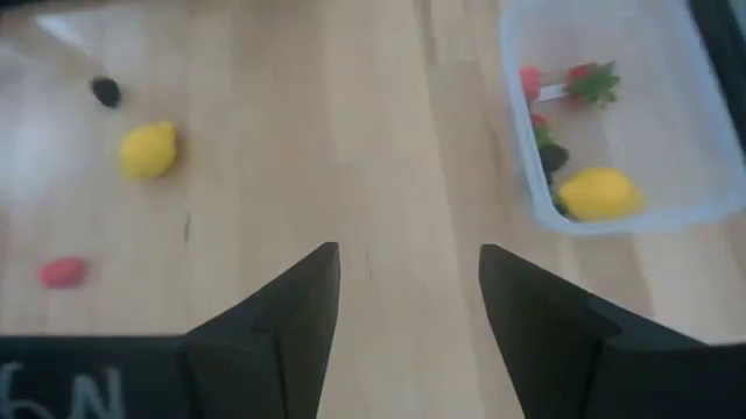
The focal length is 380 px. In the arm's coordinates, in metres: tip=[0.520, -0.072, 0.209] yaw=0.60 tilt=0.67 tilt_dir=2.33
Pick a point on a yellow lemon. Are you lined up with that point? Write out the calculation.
Yellow lemon: pixel (148, 144)
Where the gripper would land if it went straight down: (415, 305)
Error right in the image ≈ -0.233 m
Error up in the image ≈ 0.135 m
Image right, in the arm's axes = (cos(yaw), sin(yaw)) = (cos(0.60), sin(0.60)) = (0.825, 0.565)
Image up, in the arm's axes = (-sin(yaw), cos(yaw)) = (-0.565, 0.825)
Move = error right × image right + error up × image up = -0.233 × (0.825, 0.565) + 0.135 × (-0.565, 0.825) = (-0.269, -0.020) m
New position = tip + move = (0.520, -0.072) + (-0.269, -0.020) = (0.251, -0.092) m
Distance to move = √((-0.269)² + (-0.020)²) = 0.270 m
Lined up (within 0.02 m)? 0.270 ≥ 0.02, so no
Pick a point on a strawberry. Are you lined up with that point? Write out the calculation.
Strawberry: pixel (591, 80)
Where the gripper would land if it went straight down: (415, 305)
Error right in the image ≈ 0.148 m
Error up in the image ≈ 0.176 m
Image right, in the arm's axes = (cos(yaw), sin(yaw)) = (cos(0.60), sin(0.60)) = (0.825, 0.565)
Image up, in the arm's axes = (-sin(yaw), cos(yaw)) = (-0.565, 0.825)
Move = error right × image right + error up × image up = 0.148 × (0.825, 0.565) + 0.176 × (-0.565, 0.825) = (0.023, 0.229) m
New position = tip + move = (0.520, -0.072) + (0.023, 0.229) = (0.543, 0.157) m
Distance to move = √(0.023² + 0.229²) = 0.230 m
Lined up (within 0.02 m)? 0.230 ≥ 0.02, so no
